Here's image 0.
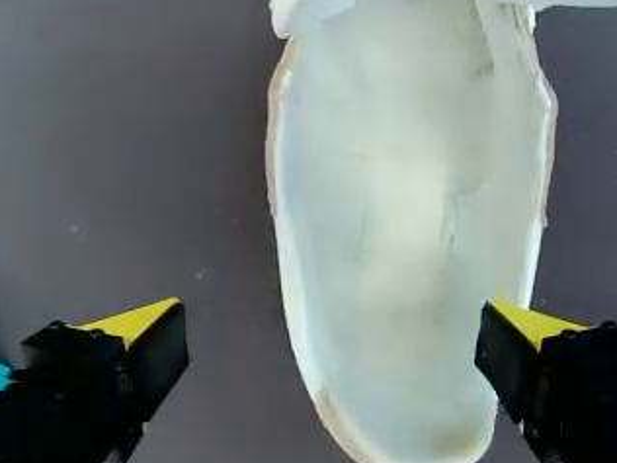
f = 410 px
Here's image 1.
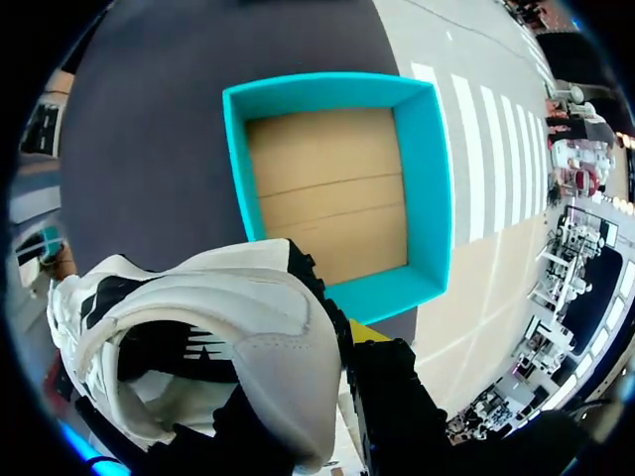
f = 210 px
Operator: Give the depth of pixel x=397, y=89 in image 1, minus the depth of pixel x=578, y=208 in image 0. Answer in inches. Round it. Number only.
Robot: 2
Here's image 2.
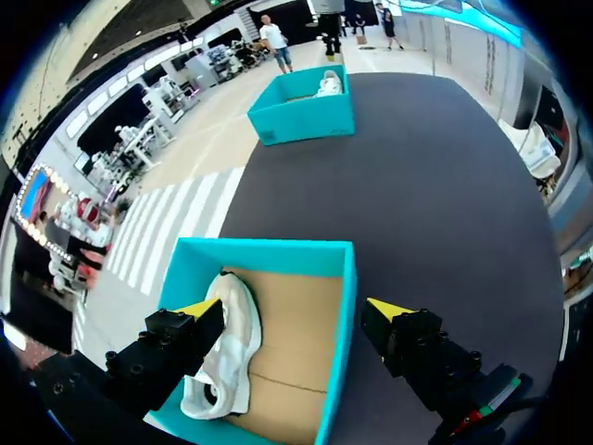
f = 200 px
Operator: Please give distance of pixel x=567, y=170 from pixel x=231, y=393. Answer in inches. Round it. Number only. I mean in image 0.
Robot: 9
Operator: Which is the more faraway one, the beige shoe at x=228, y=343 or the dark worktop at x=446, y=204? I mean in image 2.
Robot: dark worktop
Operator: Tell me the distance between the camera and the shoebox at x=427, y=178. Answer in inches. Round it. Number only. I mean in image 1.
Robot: 13
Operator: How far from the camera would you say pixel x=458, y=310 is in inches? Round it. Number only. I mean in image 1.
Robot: 72
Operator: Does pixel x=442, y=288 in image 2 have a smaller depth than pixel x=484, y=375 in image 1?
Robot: yes
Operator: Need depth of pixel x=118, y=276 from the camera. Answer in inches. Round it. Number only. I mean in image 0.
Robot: 9
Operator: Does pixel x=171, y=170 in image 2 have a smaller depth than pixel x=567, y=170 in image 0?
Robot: no
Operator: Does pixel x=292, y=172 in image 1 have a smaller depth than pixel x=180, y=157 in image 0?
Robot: no
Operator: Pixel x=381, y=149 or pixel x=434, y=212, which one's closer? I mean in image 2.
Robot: pixel x=434, y=212
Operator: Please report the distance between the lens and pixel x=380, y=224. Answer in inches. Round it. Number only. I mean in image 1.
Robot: 17
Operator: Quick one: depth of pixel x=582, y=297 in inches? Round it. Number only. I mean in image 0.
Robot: 8
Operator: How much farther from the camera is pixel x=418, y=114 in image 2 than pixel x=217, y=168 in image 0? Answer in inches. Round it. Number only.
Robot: 11
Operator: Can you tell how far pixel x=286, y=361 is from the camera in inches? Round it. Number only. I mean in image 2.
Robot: 11
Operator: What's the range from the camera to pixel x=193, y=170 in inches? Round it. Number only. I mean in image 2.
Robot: 94
